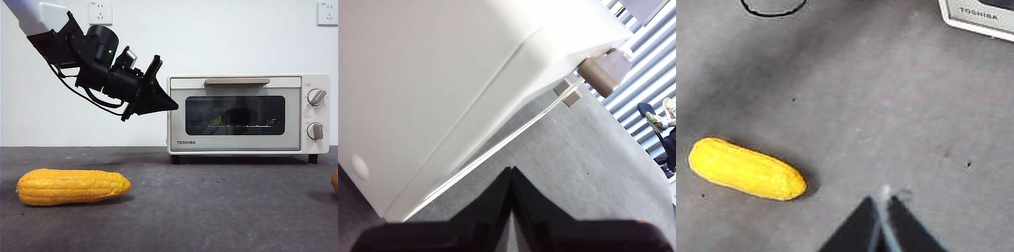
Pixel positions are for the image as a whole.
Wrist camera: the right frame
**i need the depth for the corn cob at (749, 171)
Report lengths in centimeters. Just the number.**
55.2

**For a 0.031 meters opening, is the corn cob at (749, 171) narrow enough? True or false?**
false

